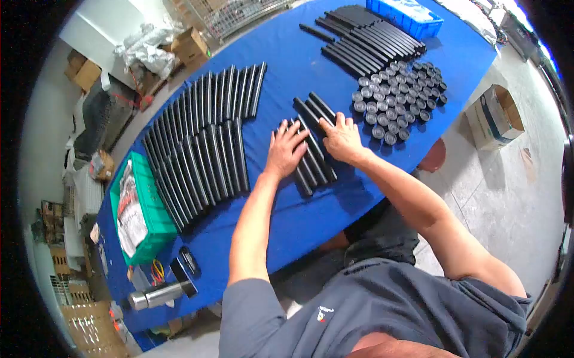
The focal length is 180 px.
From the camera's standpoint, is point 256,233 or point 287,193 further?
point 287,193

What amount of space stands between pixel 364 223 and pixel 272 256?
0.987ft

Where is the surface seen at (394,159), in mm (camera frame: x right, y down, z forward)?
(272, -61, 457)

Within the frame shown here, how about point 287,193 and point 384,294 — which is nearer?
point 384,294

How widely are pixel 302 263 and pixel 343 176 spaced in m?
0.317

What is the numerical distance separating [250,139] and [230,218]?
252 mm

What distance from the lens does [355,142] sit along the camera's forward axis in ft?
1.353

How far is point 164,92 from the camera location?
1.732 m

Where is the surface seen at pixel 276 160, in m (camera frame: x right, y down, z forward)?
(-0.054, -0.055, 0.467)

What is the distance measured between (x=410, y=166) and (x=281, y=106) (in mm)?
443

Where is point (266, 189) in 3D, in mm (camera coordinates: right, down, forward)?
(-72, 20, 428)

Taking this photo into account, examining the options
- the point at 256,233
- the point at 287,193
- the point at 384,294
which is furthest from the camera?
the point at 287,193

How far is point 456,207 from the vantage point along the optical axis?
2.932 ft

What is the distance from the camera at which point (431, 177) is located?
1003mm

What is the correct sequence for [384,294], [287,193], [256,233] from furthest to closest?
[287,193], [256,233], [384,294]

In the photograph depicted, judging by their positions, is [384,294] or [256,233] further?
[256,233]

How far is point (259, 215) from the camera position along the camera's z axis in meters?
0.374

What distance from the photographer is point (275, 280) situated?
553 millimetres

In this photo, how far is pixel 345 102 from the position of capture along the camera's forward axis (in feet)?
1.706

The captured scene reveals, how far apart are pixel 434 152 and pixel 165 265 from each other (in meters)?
1.386

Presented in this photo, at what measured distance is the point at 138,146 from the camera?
1.922ft

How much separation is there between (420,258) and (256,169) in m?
0.654

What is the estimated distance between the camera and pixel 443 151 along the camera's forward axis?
2.560ft
